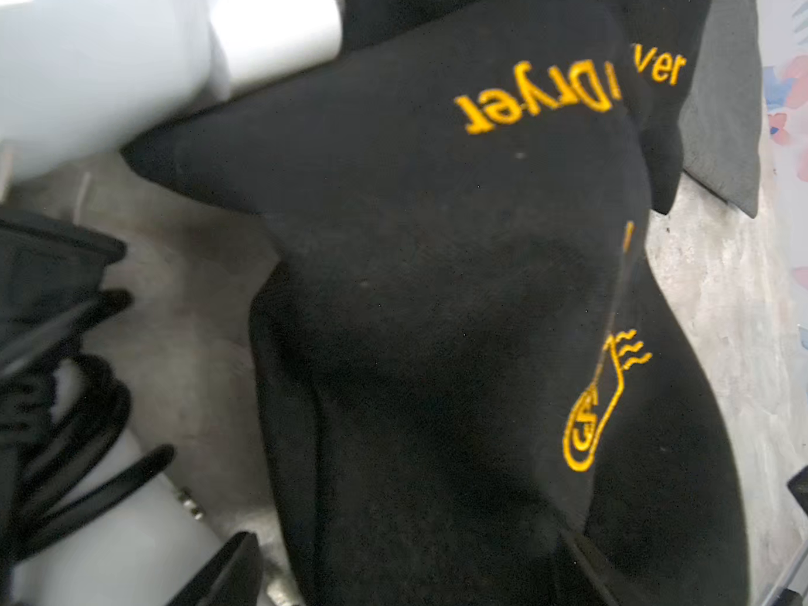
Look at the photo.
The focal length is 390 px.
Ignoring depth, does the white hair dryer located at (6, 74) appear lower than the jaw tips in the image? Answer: No.
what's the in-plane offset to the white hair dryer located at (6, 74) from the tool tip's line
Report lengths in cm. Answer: Left by 6.6 centimeters / up by 9.3 centimeters.
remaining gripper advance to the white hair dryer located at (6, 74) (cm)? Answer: 1.2 centimeters.
